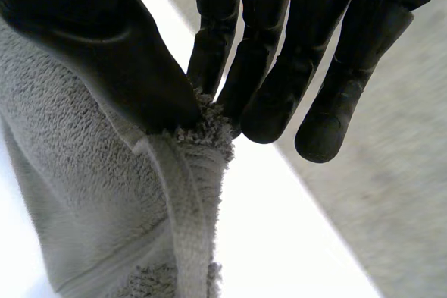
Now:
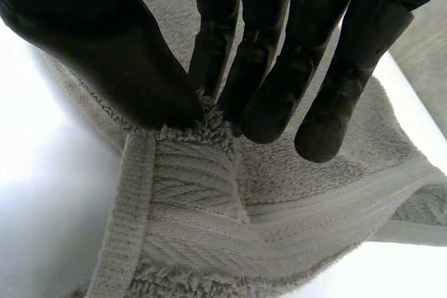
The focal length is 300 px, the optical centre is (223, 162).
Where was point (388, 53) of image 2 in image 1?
hidden
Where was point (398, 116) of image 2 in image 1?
hidden
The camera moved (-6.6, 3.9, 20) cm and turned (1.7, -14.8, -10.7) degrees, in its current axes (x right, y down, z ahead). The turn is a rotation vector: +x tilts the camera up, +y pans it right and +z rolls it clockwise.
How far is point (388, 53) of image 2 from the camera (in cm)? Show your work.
Match in image 1: hidden, so can't triangulate
Depth ~ 56.1 cm
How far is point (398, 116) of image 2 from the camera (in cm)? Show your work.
Match in image 1: hidden, so can't triangulate
Depth ~ 47.2 cm
